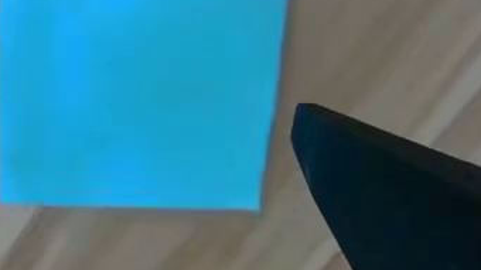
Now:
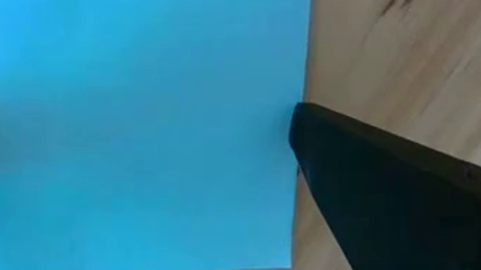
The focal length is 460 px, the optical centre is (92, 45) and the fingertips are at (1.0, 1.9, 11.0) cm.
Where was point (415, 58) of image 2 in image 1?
[381, 34]
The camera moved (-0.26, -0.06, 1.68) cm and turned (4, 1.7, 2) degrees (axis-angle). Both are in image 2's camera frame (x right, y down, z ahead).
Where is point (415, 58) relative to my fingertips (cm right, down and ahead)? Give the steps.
In image 1: (381, 34)
Lens distortion: small
Without the rotation = (381, 34) rotated by (-4, -1.7, -2) degrees = (362, 56)
Parallax in x = 362 - 415 = -53 px
Pixels from centre = 362 - 92 = 270 px
Depth = (focal length * move right - pixels from centre * move ahead) / parallax = (460 * (-0.26) - 270 * 1.68) / (-53) = (-119.6 - 453.6) / (-53) = -573.2 / (-53) = 10.8 cm
Right of the camera = (x - centre x) * depth / focal length = (415 - 92) * 10.8 / 460 = 7.6 cm
Down from the camera = (y - centre y) * depth / focal length = (58 - 45) * 10.8 / 460 = 0.3 cm
From the fingertips = (right, down, depth) - fingertips = (7.6, 0.3, 10.8) - (1.0, 1.9, 11.0) = (6.6, -1.6, -0.2) cm
If I closed now, would that point be between the fingertips? no
